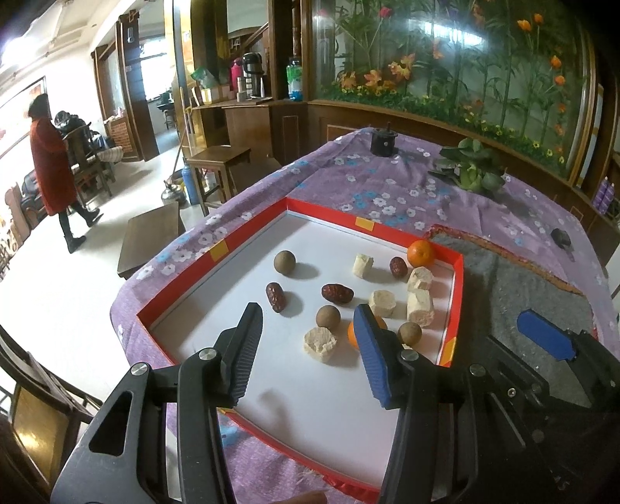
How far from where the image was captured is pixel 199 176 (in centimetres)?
146.4

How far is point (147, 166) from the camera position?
8.653ft

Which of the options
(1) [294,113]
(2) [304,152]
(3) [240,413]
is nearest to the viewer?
(3) [240,413]

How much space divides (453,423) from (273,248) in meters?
0.268

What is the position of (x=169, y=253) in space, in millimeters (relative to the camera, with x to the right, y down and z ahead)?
(-188, 0, 290)

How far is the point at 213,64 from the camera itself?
1466 mm

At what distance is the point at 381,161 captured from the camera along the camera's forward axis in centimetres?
51.8

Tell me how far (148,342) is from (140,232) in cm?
79.6

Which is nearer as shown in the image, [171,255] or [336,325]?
[336,325]

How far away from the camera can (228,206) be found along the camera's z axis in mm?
371

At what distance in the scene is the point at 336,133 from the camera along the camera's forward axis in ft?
4.561

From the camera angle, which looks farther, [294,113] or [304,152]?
[304,152]

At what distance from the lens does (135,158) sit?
9.233 ft

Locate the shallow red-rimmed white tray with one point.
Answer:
[248,242]

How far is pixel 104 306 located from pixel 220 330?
146.2 centimetres

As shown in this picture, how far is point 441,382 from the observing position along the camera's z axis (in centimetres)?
6.5

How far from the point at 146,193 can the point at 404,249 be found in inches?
100.73

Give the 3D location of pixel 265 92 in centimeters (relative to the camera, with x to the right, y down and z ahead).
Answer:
(-31.0, -119.1, 145.5)
